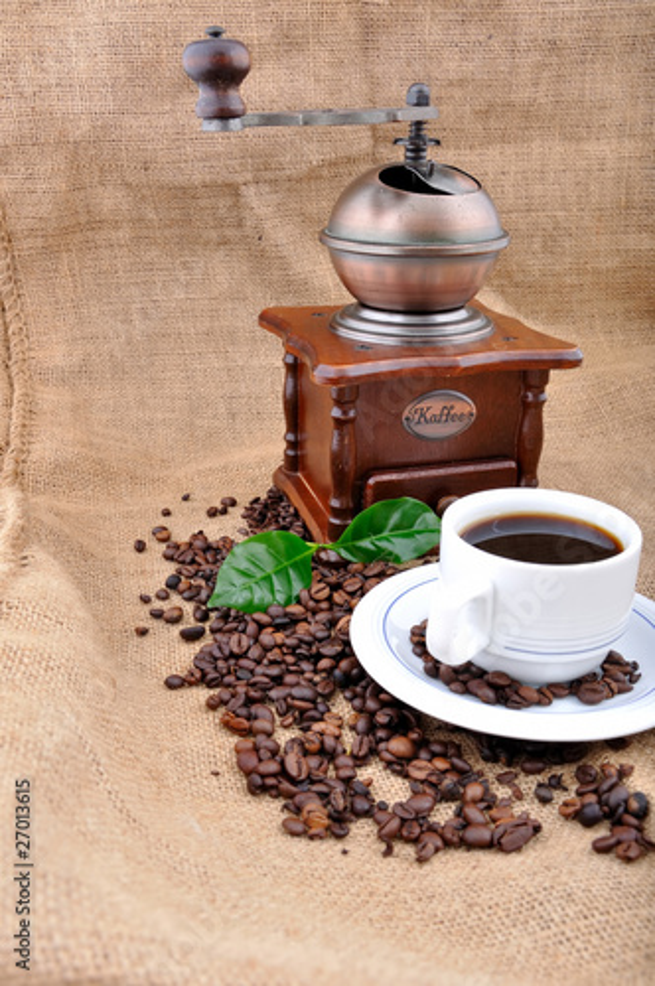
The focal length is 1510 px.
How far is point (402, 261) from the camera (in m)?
0.75
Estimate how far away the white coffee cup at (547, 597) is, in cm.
59.6
